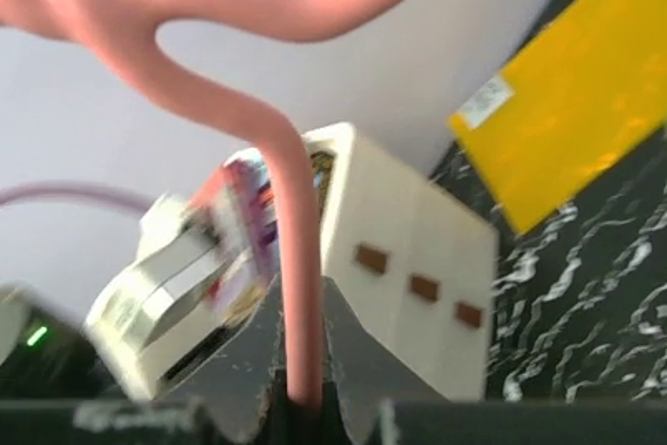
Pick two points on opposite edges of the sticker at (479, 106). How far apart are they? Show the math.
True span ≈ 7.2 cm
Endpoints: (464, 120), (505, 83)
Span in the image = sqrt((505 - 464)^2 + (120 - 83)^2) = 55 px
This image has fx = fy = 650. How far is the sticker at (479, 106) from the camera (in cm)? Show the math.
Distance = focal length * true span / span in the image = 650 * 7.2 / 55 = 85.1 cm
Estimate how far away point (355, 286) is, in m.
0.609
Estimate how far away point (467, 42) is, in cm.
92.0
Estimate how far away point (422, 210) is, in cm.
70.0
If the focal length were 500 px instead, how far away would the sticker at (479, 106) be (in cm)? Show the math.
Distance = focal length * true span / span in the image = 500 * 7.2 / 55 = 65.5 cm
